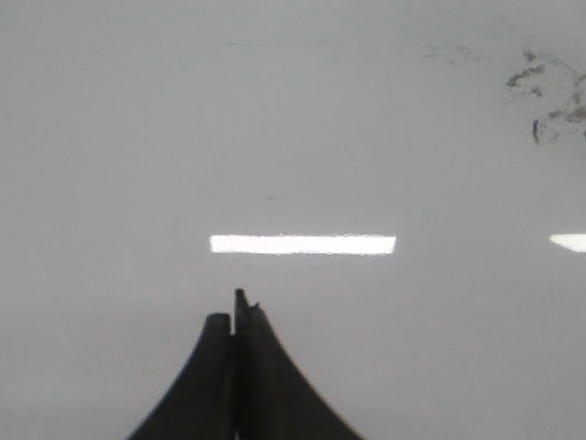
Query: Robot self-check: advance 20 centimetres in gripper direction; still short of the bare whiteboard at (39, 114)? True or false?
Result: true
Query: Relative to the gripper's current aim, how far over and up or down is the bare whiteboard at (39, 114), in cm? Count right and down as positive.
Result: [-12.3, +0.0]
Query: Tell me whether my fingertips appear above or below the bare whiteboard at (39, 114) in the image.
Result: below
